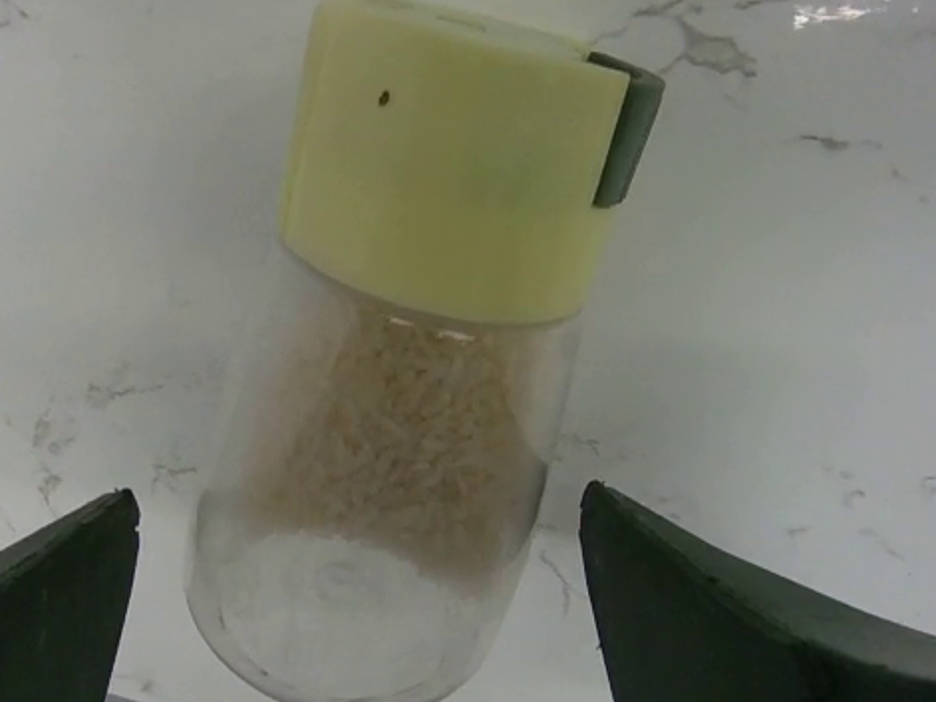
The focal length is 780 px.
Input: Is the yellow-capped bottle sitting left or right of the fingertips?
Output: Right.
